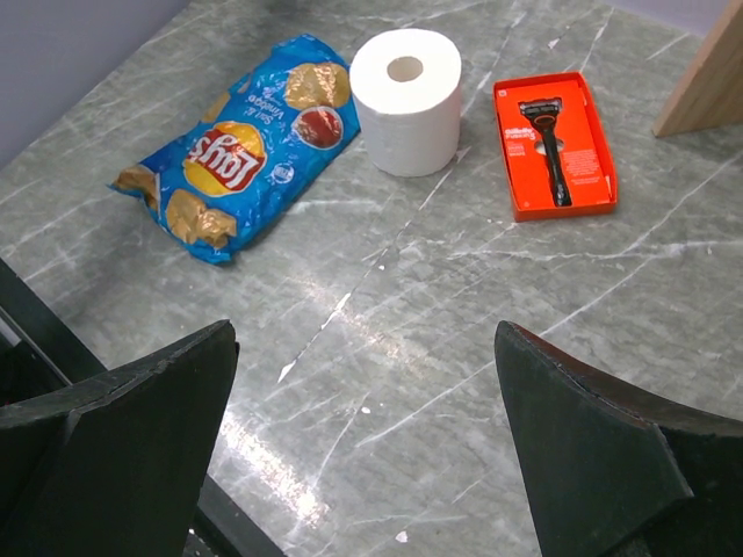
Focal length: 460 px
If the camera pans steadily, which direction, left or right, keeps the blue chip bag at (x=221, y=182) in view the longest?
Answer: Left
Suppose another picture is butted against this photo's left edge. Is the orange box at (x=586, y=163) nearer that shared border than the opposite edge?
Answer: No
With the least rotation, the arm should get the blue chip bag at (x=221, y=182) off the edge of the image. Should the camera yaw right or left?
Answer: Right
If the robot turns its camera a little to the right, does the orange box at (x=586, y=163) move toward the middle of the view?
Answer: Yes
